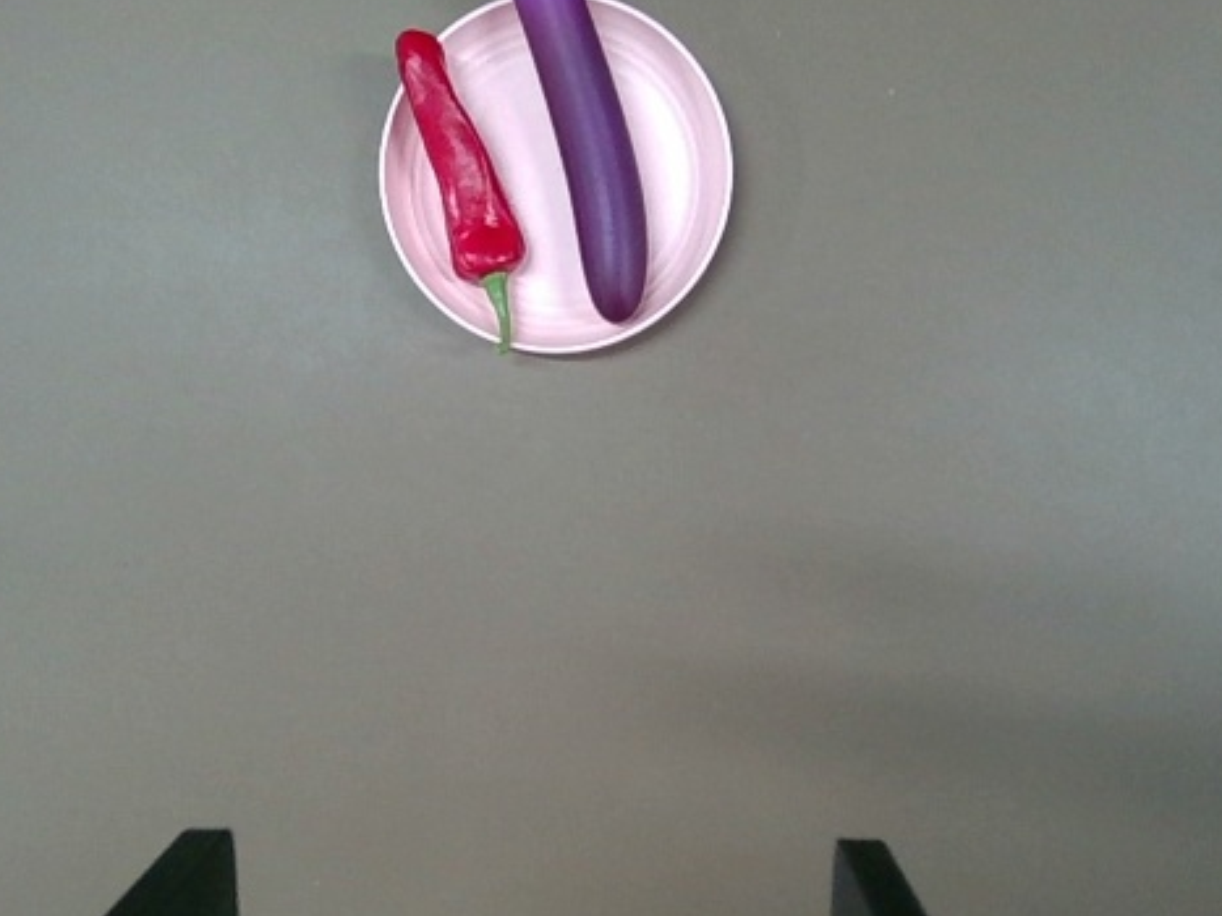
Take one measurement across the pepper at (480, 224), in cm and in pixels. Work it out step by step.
Actual size ≈ 16.1 cm
Edge pixels: (427, 33), (510, 328)
Size in pixels = √((510 - 427)² + (328 - 33)²) = 306 px
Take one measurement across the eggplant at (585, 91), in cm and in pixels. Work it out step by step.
Actual size ≈ 3.7 cm
Edge pixels: (548, 102), (614, 84)
Size in pixels = √((614 - 548)² + (102 - 84)²) = 68 px
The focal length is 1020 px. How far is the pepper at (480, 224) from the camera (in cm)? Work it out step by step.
Distance from the camera = focal length · actual size / size in pixels = 1020 · 16.1 / 306 = 53.7 cm
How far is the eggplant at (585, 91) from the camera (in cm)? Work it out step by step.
Distance from the camera = focal length · actual size / size in pixels = 1020 · 3.7 / 68 = 55.5 cm
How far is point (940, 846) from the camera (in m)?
0.63
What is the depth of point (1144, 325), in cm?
59.6
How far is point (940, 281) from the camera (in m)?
0.60
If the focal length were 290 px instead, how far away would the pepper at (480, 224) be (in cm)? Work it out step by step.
Distance from the camera = focal length · actual size / size in pixels = 290 · 16.1 / 306 = 15.3 cm
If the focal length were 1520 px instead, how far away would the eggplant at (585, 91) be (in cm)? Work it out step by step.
Distance from the camera = focal length · actual size / size in pixels = 1520 · 3.7 / 68 = 82.7 cm
